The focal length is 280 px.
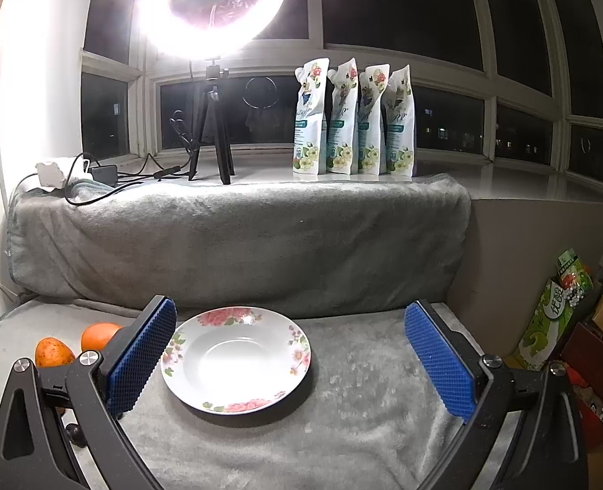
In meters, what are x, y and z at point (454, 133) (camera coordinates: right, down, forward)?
(0.738, -0.509, 1.093)

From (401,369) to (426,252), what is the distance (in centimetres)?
17.5

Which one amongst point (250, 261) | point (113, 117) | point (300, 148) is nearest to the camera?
point (250, 261)

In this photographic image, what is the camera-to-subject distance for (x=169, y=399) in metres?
0.256

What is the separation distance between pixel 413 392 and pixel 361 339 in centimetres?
11.1

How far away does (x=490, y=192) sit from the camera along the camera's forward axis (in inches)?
16.46

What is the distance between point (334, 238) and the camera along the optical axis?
1.203ft

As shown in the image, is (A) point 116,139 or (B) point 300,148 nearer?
(B) point 300,148

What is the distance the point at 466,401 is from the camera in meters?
0.063

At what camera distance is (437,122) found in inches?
42.08

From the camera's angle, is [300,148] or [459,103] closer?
[300,148]

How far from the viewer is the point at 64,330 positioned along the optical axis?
12.35 inches

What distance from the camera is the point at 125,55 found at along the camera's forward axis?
746mm

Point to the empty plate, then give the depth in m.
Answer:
(237,407), 0.235 m

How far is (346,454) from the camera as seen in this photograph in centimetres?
20.5

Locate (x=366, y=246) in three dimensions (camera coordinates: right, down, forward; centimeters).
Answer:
(9.0, 0.2, 37.6)

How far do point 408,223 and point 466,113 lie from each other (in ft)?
3.650

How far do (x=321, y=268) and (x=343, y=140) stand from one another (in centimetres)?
25.8
